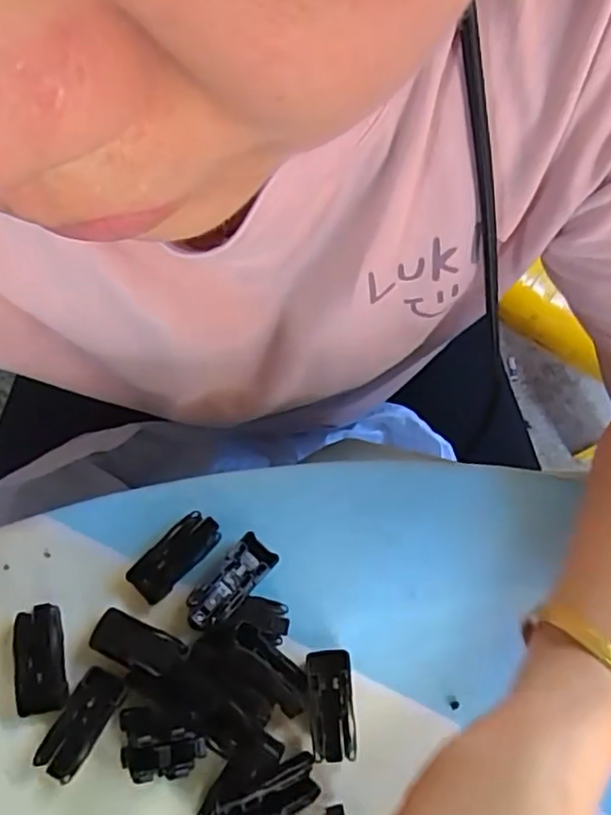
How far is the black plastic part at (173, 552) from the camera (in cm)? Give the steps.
Edges: (138, 592), (212, 518)
Real size ~ 5.1 cm
Size in pixels = sqrt((212 - 138)**2 + (592 - 518)**2) = 105 px
Focal length ~ 640 px
Distance from the camera = focal length * real size / size in pixels = 640 * 5.1 / 105 = 31.1 cm
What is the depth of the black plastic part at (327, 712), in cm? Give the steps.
Edges: (326, 650), (335, 763)
Real size ~ 5.2 cm
Size in pixels = sqrt((335 - 326)**2 + (763 - 650)**2) = 113 px
Distance from the camera = focal length * real size / size in pixels = 640 * 5.2 / 113 = 29.5 cm
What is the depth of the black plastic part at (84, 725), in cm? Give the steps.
Edges: (112, 673), (49, 774)
Real size ~ 5.4 cm
Size in pixels = sqrt((112 - 49)**2 + (774 - 673)**2) = 119 px
Distance from the camera = focal length * real size / size in pixels = 640 * 5.4 / 119 = 29.0 cm
